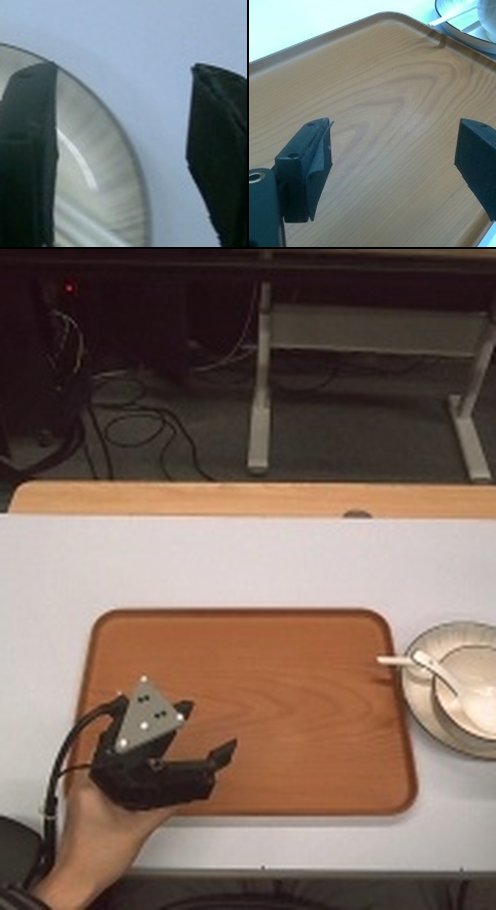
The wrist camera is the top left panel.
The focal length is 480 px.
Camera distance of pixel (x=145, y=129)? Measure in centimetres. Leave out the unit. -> 27.2
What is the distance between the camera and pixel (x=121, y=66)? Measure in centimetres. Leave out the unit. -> 28.6
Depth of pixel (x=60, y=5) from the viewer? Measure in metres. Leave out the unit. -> 0.294
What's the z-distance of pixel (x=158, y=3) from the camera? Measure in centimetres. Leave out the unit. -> 31.1
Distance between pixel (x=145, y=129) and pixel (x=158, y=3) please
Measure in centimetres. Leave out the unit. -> 9.2
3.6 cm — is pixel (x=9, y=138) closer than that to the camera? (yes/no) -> no
